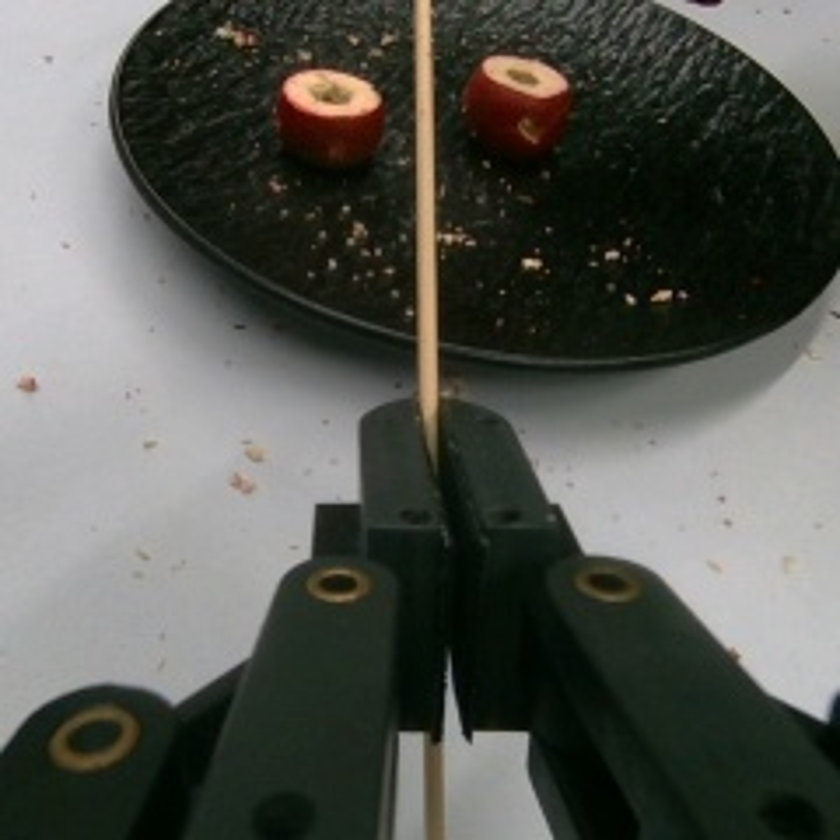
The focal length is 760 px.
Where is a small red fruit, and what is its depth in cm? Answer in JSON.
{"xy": [330, 110], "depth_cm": 19.9}
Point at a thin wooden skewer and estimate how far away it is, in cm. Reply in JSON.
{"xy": [428, 425], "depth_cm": 9.7}
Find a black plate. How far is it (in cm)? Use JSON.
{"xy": [645, 250], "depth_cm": 20.2}
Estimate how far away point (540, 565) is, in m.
0.07
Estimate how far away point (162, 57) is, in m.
0.22
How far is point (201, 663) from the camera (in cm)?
13.5
